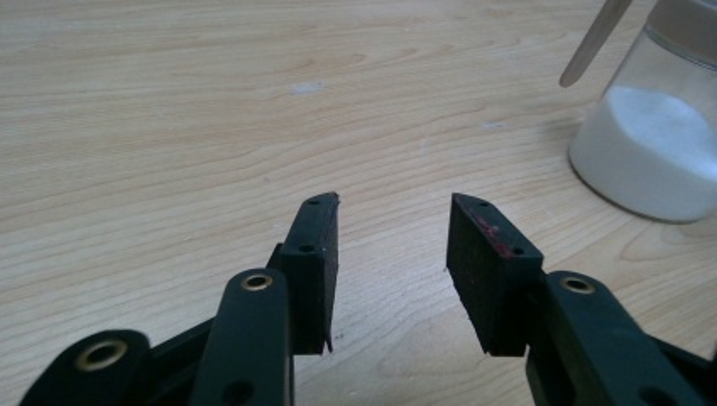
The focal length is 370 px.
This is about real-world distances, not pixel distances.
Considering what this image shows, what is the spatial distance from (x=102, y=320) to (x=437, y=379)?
0.119 m

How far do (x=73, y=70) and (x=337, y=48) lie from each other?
18.3 cm

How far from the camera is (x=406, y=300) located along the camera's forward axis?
0.145 meters

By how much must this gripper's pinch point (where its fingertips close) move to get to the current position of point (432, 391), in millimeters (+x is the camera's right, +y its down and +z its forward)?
(15, 55, 9)

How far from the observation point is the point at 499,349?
0.255 feet

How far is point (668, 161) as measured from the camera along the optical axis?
174 mm

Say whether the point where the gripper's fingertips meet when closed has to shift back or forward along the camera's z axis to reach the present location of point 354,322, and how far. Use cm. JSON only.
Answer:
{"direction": "forward", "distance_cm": 2.3}

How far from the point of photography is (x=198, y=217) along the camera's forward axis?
0.538ft

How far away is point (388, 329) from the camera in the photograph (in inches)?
5.35

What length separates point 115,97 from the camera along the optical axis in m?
0.221

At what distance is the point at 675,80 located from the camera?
162 mm

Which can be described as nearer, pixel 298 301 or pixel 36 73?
pixel 298 301

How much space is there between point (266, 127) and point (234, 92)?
4.5 centimetres

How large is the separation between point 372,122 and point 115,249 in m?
0.151

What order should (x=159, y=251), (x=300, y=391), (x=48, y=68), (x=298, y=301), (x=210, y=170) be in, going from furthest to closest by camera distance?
(x=48, y=68) → (x=210, y=170) → (x=159, y=251) → (x=300, y=391) → (x=298, y=301)

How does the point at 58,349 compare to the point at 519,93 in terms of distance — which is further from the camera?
the point at 519,93

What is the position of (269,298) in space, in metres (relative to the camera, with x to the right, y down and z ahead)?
(-0.016, 0.017, 0.064)

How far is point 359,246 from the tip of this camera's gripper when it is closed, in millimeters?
50

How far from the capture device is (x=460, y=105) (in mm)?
254

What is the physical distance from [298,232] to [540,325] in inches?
2.03

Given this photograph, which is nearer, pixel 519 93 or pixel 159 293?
pixel 159 293

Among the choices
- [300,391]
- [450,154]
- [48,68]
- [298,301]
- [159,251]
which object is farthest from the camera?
[48,68]

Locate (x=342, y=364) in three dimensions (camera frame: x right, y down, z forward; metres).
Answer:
(-0.006, 0.055, 0.125)

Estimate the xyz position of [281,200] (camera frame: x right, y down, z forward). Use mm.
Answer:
(-37, -1, 176)

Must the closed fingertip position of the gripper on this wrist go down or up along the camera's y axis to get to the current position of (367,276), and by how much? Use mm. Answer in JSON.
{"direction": "down", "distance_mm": 23}

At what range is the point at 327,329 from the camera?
8.0 centimetres

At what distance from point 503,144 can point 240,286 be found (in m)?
0.200
